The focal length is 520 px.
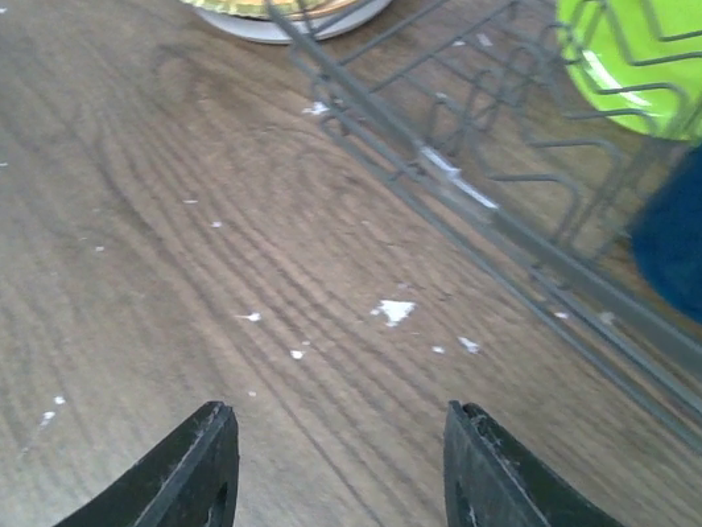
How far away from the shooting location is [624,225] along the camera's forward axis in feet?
1.00

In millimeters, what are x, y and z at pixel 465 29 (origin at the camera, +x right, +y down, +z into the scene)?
(89, -182, 396)

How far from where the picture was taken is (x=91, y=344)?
11.05 inches

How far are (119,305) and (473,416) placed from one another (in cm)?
25.6

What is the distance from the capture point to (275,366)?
271mm

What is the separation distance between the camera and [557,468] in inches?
9.56

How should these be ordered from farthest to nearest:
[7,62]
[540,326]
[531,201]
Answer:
[7,62] → [531,201] → [540,326]

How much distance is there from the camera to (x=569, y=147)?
33.6 cm

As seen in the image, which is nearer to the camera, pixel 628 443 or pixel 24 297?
pixel 628 443

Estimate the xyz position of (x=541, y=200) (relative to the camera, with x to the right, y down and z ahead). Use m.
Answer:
(0.116, -0.039, 0.316)

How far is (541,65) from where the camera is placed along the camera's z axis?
1.229ft

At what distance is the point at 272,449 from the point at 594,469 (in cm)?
15.1

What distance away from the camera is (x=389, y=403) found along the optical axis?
260 millimetres

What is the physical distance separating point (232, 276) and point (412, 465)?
0.463ft

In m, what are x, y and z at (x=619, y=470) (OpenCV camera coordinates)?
(0.123, 0.095, 0.241)

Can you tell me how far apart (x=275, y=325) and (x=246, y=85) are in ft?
0.64

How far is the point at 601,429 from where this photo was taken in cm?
25.0

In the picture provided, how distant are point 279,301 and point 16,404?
148mm

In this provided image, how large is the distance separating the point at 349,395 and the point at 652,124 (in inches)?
9.66

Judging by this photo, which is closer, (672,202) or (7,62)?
(672,202)

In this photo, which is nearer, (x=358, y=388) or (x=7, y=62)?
(x=358, y=388)

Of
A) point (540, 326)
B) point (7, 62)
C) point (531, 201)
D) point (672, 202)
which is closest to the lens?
point (672, 202)

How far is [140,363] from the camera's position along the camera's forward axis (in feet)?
0.90
